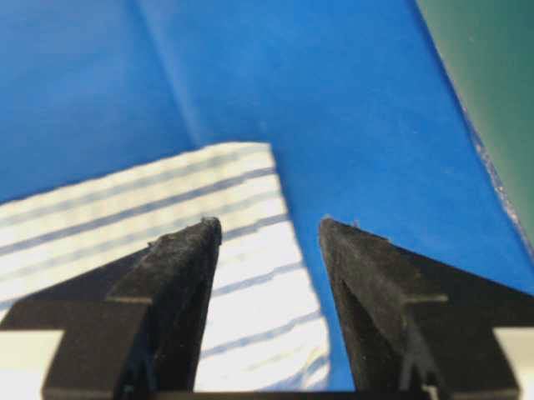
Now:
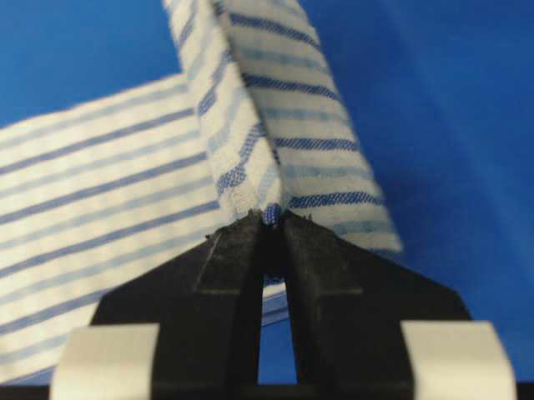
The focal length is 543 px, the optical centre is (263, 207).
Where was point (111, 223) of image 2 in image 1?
out of view
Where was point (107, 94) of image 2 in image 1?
out of view
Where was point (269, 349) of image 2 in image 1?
out of view
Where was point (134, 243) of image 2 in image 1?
out of view
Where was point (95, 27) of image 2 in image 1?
out of view
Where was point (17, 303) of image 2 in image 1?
out of view
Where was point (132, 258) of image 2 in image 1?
out of view
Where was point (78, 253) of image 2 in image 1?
out of view
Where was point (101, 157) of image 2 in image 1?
out of view
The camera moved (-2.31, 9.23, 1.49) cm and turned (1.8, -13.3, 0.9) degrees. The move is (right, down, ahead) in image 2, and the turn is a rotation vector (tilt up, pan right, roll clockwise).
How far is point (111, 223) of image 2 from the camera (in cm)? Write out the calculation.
Match in image 1: out of view, so can't triangulate
Estimated depth ≈ 25.9 cm
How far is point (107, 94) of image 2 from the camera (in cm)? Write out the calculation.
Match in image 1: out of view, so can't triangulate
Estimated depth ≈ 28.9 cm
